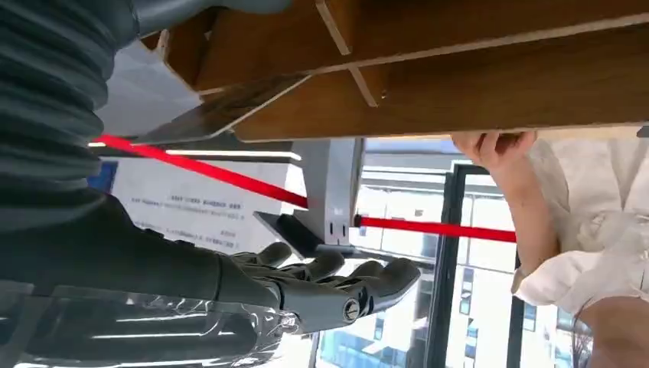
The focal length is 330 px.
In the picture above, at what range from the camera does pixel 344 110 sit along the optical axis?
0.151 metres

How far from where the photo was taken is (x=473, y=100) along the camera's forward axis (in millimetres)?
121

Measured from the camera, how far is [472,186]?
3.411 meters

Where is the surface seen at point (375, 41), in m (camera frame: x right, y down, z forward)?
(0.018, -0.051, 0.117)

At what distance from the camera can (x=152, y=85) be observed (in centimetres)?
271.2

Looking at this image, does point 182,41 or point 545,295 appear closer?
point 182,41

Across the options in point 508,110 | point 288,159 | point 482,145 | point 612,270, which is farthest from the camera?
point 288,159

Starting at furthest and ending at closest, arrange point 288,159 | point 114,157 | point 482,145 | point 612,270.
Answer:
1. point 114,157
2. point 288,159
3. point 612,270
4. point 482,145

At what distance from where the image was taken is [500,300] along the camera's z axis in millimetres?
3133

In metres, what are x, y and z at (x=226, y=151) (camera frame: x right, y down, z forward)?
(-1.129, -0.399, 3.771)

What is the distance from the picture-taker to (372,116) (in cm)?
14.2

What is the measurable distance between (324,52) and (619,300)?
2.766 ft

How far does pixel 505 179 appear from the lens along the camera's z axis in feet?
2.239

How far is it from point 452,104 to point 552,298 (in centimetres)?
79.8

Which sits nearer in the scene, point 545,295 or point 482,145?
point 482,145

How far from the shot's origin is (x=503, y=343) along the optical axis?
3027mm

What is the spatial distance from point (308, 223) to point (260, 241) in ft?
6.720

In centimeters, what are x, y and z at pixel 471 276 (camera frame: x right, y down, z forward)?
(146.7, 90.4, 331.2)

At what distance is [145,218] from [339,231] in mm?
3789

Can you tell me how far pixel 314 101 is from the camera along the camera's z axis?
0.162m

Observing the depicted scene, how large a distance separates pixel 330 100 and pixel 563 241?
0.781 meters

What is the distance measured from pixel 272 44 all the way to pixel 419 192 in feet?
12.727

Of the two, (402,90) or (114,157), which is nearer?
(402,90)
